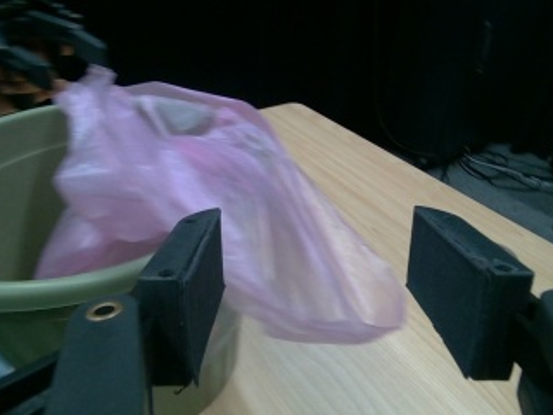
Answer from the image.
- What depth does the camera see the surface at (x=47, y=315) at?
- 169 mm.
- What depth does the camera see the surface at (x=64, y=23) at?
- 350 mm.
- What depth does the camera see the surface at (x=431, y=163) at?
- 1910 mm.
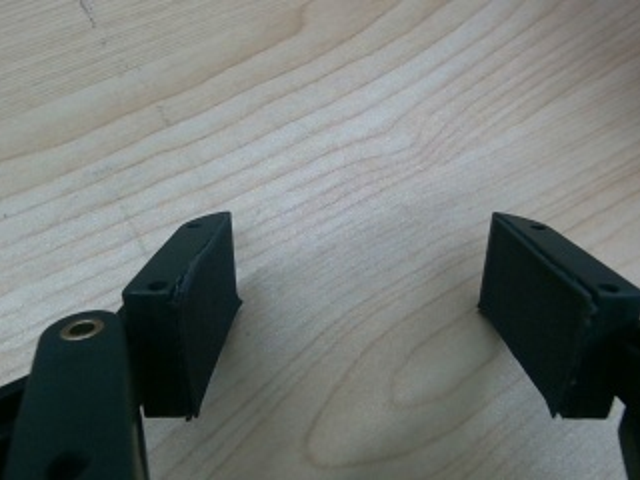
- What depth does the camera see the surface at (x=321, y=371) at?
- 99 mm.
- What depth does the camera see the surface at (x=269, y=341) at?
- 103 mm.
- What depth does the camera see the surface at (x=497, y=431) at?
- 93 mm.
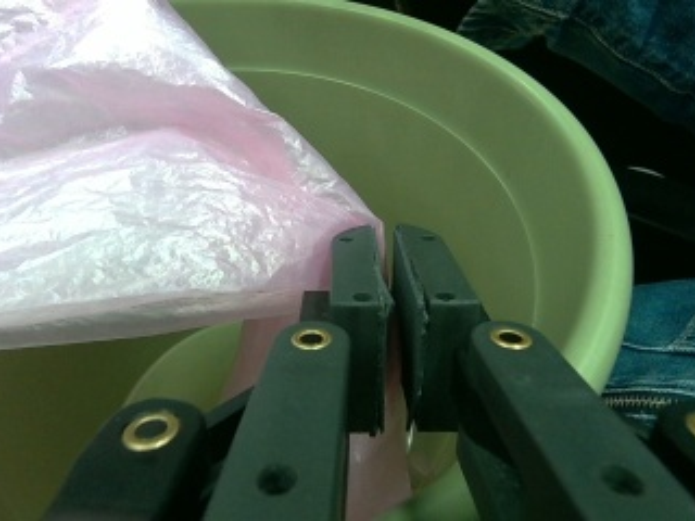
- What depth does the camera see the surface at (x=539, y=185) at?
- 141 mm.
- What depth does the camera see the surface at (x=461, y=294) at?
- 82 mm.
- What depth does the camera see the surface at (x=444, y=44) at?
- 171 mm.
